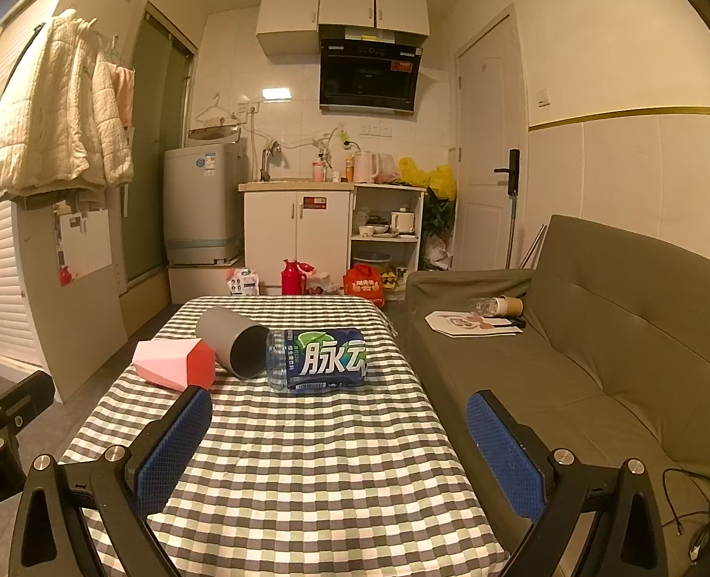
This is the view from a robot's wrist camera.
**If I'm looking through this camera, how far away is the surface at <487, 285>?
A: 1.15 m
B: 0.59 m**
A: 1.15 m

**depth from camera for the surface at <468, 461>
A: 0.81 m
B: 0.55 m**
B: 0.55 m

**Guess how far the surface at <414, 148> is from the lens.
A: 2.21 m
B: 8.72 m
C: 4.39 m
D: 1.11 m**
A: 2.21 m

